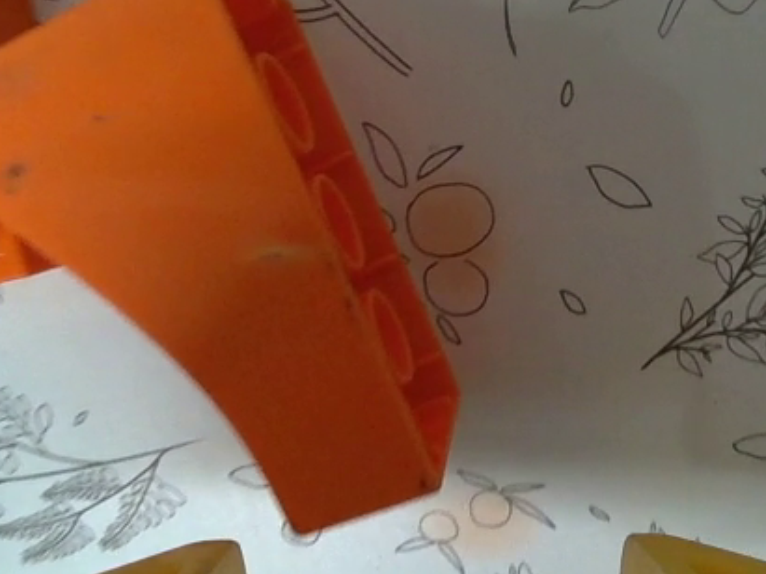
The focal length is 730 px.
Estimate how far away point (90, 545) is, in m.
0.127
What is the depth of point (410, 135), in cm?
10.4
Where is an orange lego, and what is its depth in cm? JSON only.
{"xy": [155, 136], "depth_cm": 7.6}
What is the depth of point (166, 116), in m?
0.076
